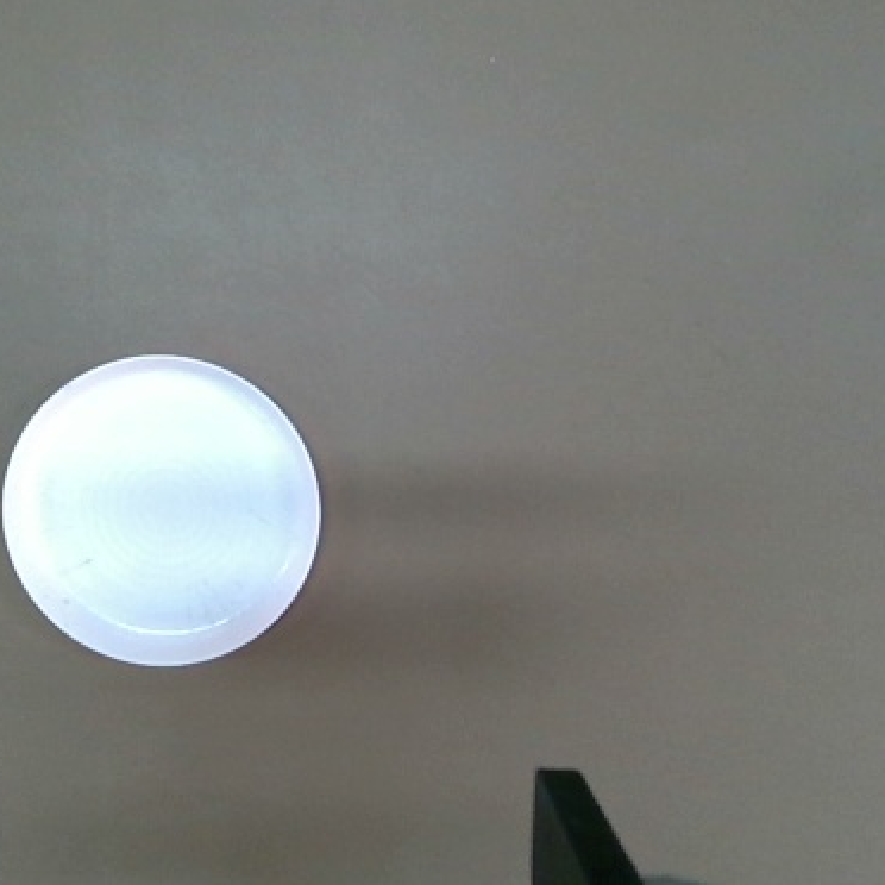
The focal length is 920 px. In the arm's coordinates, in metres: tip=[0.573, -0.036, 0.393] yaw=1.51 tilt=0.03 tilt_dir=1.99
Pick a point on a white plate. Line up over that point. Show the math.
White plate: at (162, 510)
Going straight down, the gripper lands at: (291, 490)
Offset right in the picture ≈ -0.077 m
Offset up in the picture ≈ -0.012 m
Picture right, in the arm's axes = (cos(yaw), sin(yaw)) = (cos(1.51), sin(1.51)) = (0.061, 0.998)
Picture up, in the arm's axes = (-sin(yaw), cos(yaw)) = (-0.998, 0.061)
Move = offset right × picture right + offset up × picture up = -0.077 × (0.061, 0.998) + (-0.012) × (-0.998, 0.061) = (0.007, -0.078) m
Target = tip + move = (0.573, -0.036) + (0.007, -0.078) = (0.580, -0.114) m
Length of the move = √(0.007² + (-0.078)²) = 0.078 m
Lined up to begin with (within 0.02 m)? 0.078 ≥ 0.02, so no
